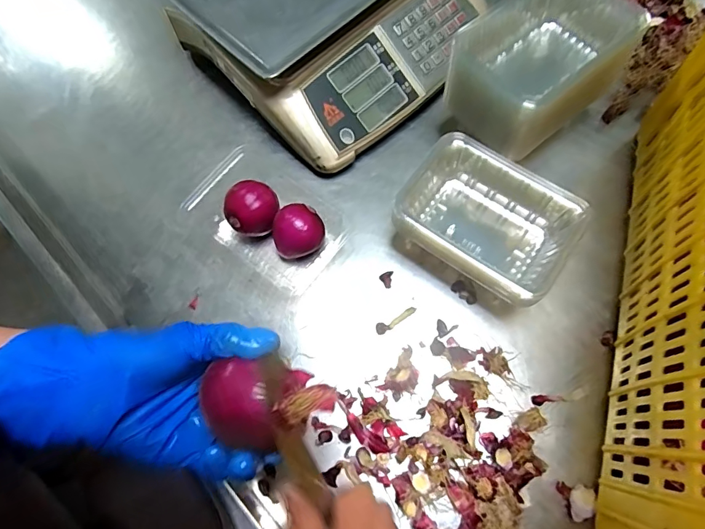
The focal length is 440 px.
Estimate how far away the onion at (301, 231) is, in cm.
51.9
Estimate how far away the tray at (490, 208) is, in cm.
50.5
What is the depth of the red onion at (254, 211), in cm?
53.0
